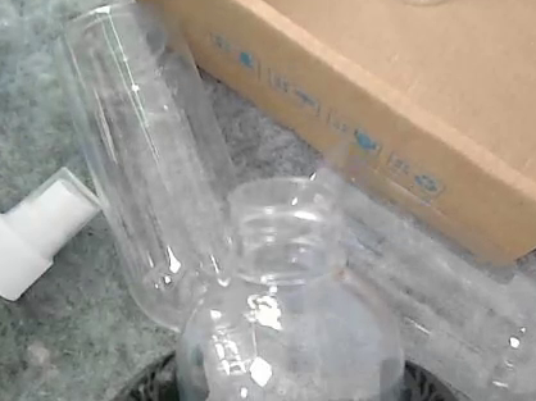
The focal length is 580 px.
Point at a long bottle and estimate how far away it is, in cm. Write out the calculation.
Location: (140, 149)
Endpoints: (95, 182), (224, 138)
Size in pixels = sqrt((224 - 95)^2 + (182 - 138)^2) = 136 px
Real size ≈ 4.6 cm
Depth = focal length * real size / size in pixels = 580 * 4.6 / 136 = 19.6 cm
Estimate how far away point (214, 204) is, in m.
0.189
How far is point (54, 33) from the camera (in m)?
0.215
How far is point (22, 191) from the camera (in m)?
0.199
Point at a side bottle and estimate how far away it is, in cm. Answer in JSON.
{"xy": [475, 311], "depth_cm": 19.6}
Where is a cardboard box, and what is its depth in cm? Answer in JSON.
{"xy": [482, 131], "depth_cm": 21.6}
